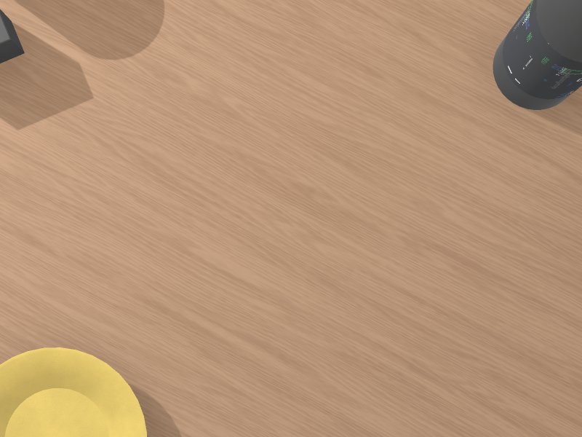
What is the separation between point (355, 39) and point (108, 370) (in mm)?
358

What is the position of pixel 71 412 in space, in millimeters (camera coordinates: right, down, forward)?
(-186, 164, 798)

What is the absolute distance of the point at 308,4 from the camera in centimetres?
84.1

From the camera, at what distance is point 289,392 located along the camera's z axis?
80.3 cm

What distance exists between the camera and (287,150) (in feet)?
2.712

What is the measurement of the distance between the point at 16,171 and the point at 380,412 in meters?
0.380

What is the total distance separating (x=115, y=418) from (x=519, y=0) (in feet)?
1.668

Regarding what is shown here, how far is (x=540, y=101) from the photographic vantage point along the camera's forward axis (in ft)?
2.625

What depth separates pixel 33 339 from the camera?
0.809 meters

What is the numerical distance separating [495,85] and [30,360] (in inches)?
18.38

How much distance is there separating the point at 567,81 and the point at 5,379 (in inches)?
20.42

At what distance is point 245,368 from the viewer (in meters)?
0.805

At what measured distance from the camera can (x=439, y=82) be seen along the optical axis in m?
0.833

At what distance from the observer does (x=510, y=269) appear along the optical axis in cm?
81.4

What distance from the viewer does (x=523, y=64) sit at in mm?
748

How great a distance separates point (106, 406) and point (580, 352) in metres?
0.407

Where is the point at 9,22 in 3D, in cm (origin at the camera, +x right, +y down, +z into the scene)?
(-24.7, -17.2, 82.4)

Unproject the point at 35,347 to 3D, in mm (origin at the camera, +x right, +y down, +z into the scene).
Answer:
(-220, 111, 808)
